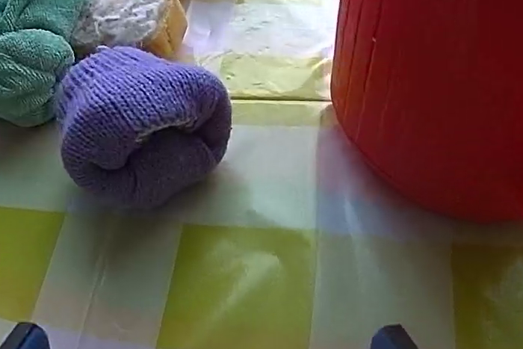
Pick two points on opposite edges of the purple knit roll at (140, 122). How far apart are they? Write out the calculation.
True span ≈ 5.8 cm
Opposite edges: (117, 204), (159, 57)
Apparent span = √((159 - 117)² + (204 - 57)²) = 153 px
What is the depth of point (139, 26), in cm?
22.6
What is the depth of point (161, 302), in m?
0.172
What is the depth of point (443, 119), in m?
0.138
